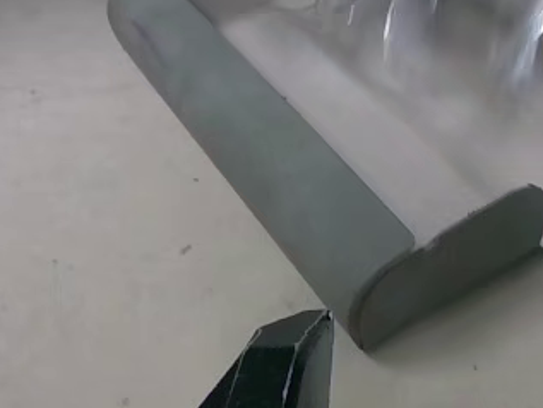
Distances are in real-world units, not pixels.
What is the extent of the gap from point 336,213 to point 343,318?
23 millimetres

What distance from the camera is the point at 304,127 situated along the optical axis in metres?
0.171

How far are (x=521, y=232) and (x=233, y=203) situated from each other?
79 mm

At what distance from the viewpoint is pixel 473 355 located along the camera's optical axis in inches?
5.94

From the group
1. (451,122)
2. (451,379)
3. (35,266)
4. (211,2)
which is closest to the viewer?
(451,379)

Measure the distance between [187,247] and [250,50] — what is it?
0.088 meters

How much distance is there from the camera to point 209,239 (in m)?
0.183

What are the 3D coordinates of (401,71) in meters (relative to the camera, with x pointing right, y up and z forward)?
(0.044, 0.045, 0.229)

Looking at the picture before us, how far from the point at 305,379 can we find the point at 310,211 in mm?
79

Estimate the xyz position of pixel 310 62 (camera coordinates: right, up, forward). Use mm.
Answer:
(14, 48, 234)

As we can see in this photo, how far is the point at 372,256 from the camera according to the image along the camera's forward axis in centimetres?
13.9

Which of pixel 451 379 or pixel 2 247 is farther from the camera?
pixel 2 247

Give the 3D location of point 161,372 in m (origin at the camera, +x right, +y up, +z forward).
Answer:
(-0.024, -0.038, 0.153)

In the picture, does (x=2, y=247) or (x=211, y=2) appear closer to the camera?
(x=2, y=247)

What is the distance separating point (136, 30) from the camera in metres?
0.219

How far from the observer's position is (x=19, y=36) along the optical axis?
249 millimetres

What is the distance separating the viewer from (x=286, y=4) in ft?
0.869

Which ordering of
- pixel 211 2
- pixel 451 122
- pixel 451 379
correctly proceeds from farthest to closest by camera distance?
pixel 211 2 → pixel 451 122 → pixel 451 379

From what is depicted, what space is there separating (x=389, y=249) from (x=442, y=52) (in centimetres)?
11.8

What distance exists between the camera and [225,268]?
175 millimetres

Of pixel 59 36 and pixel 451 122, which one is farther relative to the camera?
pixel 59 36

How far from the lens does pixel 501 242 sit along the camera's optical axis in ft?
0.507
